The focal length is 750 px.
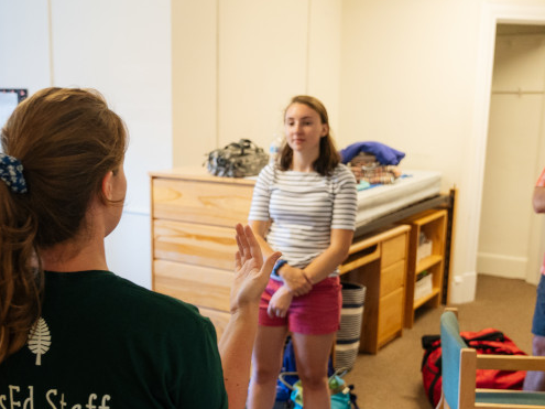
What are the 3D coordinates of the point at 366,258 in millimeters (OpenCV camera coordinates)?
(505, 297, 4100)

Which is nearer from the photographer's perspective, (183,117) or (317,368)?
(317,368)

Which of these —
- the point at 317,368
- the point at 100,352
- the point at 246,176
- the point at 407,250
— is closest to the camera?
the point at 100,352

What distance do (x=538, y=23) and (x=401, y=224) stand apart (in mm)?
1970

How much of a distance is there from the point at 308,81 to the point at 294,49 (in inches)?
11.8

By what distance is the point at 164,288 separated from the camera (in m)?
3.82

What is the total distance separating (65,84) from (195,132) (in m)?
0.82

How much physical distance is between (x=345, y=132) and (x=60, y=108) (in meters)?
5.03

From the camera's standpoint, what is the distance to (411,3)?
18.0ft

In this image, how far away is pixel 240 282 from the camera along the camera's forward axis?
1281 mm

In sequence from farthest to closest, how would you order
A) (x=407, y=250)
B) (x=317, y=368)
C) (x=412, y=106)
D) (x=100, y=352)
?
(x=412, y=106) > (x=407, y=250) > (x=317, y=368) > (x=100, y=352)

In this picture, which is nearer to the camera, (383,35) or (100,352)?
(100,352)

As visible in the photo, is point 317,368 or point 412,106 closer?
point 317,368

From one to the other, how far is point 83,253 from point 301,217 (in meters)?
1.77

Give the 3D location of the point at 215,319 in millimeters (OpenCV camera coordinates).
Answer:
(-286, 570, 3672)

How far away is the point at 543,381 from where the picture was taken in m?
3.03

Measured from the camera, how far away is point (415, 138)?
559cm

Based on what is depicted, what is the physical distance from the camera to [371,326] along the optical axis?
4342 mm

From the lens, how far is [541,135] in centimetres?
591

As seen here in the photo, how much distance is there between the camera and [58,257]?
3.29 ft

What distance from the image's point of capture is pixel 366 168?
456 cm

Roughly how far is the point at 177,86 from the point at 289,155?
138cm

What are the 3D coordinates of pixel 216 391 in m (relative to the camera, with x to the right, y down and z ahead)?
(-0.08, 0.26, 1.03)
